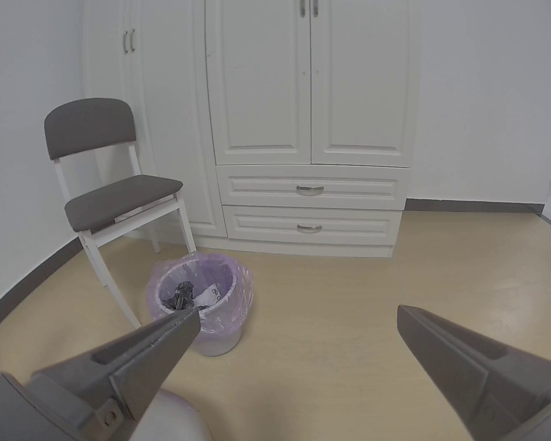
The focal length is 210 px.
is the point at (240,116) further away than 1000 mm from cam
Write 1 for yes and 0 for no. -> 0
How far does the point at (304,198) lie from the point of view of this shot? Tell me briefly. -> The point at (304,198) is at a depth of 874 mm.
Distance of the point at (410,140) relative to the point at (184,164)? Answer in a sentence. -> The distance of the point at (184,164) from the point at (410,140) is about 949 mm.
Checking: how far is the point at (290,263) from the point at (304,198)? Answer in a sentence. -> In the real scene, the point at (290,263) and the point at (304,198) are separated by 319 mm, point to point.
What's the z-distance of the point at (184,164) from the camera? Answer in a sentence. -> The distance from the camera to the point at (184,164) is 916 mm.
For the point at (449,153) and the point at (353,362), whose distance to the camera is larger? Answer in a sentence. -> Between the point at (449,153) and the point at (353,362), the more distant from the lens is the point at (449,153).
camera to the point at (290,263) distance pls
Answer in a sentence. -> In this image, the depth of the point at (290,263) is roughly 991 mm.
